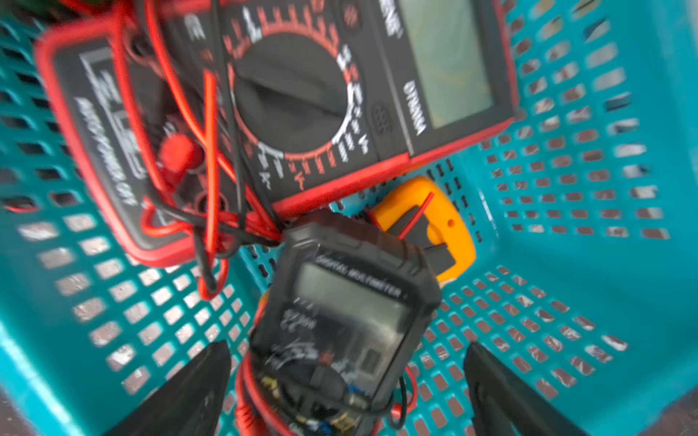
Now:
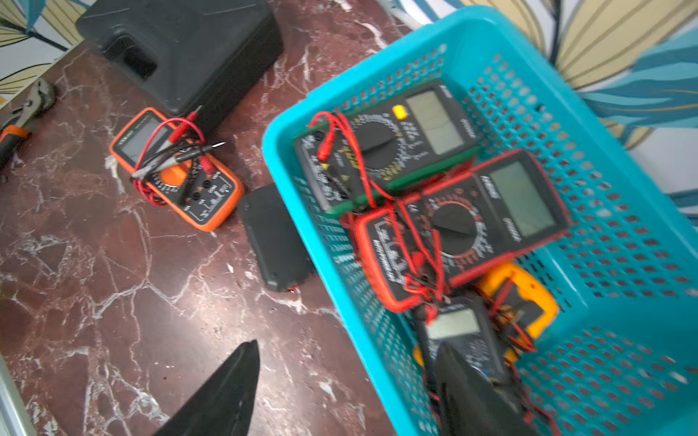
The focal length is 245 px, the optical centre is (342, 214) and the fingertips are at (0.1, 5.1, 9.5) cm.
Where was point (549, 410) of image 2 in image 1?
[420, 388]
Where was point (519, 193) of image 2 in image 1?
[442, 26]
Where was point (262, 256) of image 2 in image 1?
out of view
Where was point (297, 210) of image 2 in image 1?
out of view
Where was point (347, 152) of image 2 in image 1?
out of view
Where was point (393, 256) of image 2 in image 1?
[133, 146]
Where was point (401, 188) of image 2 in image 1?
out of view
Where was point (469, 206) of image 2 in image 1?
[334, 44]
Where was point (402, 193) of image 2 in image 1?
out of view
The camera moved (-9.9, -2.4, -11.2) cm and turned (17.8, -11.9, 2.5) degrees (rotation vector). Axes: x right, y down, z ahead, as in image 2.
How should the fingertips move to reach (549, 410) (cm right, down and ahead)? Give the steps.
Same point in image 1: (420, 388)
Lens distortion: small
Without the rotation = (420, 388) rotated by (-17.8, 11.9, -2.5) degrees = (541, 572)
Shift in y = 572 - 410 = 162 px
Pixels from centre = 572 - 214 = 358 px
Depth = (focal length * move down - pixels from centre * move ahead) / shift = (245 * (-2.4) - 358 * (-11.2)) / 162 = (-588 - (-4009.6)) / 162 = 3421.6 / 162 = 21.1 cm
Right of the camera ~ 17.8 cm
Down from the camera ~ 15.7 cm
From the fingertips = (right, down, depth) - fingertips = (17.8, 15.7, 21.1) - (0.1, 5.1, 9.5) = (17.7, 10.6, 11.6) cm
If I closed now, would that point be between the fingertips? no
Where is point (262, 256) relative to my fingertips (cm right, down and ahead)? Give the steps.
Same point in image 1: out of view, so can't triangulate
Depth ~ 26.9 cm
Right of the camera ~ -8.8 cm
Down from the camera ~ 4.2 cm
From the fingertips = (right, down, depth) - fingertips = (-8.8, 4.2, 26.9) - (0.1, 5.1, 9.5) = (-8.9, -0.9, 17.4) cm
If I closed now, would that point be between the fingertips? no
